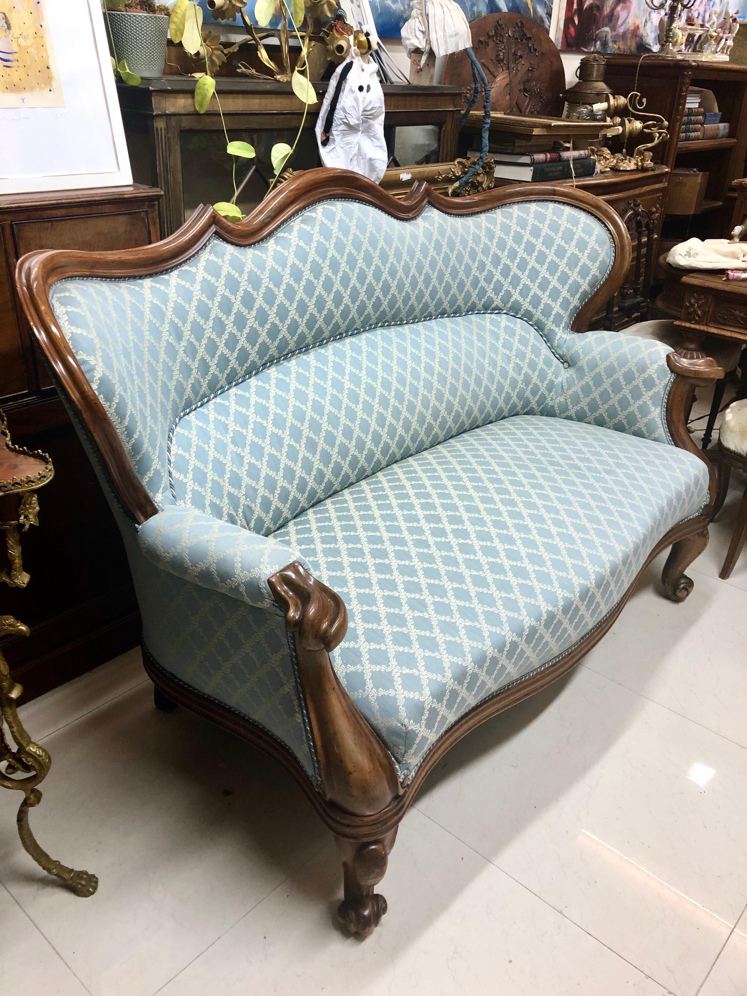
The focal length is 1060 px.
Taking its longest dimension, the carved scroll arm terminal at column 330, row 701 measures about 0.41 m.
